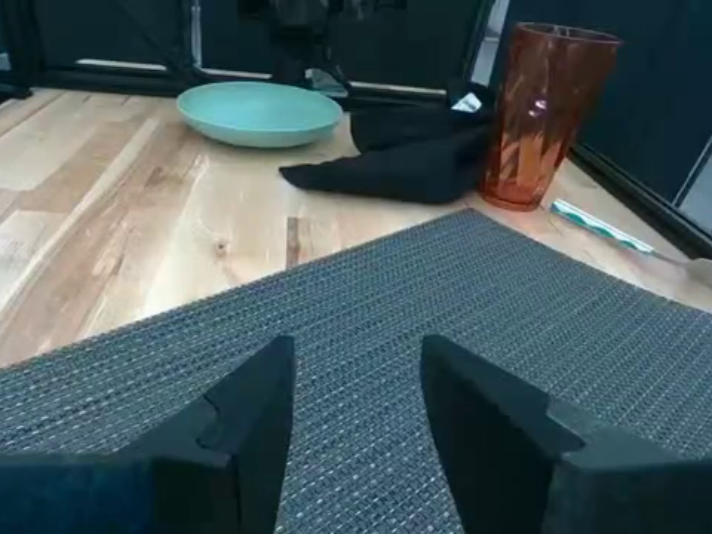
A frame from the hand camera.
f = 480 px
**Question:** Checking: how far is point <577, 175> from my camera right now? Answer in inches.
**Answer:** 23.8 inches

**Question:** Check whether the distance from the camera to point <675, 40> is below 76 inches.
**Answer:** yes

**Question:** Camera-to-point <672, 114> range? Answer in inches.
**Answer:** 60.6 inches

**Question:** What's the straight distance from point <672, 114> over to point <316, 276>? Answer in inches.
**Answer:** 63.2 inches

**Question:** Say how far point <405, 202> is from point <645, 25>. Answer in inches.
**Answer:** 53.0 inches

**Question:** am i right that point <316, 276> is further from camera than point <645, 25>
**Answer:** no

